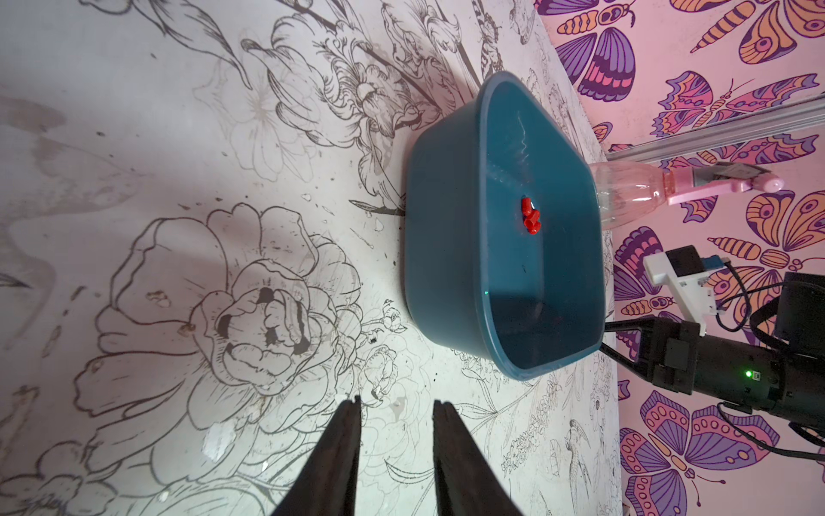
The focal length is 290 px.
How far in front of the tool tip does the glossy teal storage box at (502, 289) sit along the tool axis, ignoring sideways offset? Tell me briefly. Answer: 15.7cm in the pointing direction.
Which way is the glossy teal storage box from the fingertips, left or right, and how far? Tell me briefly. Answer: Probably 9.5cm right.
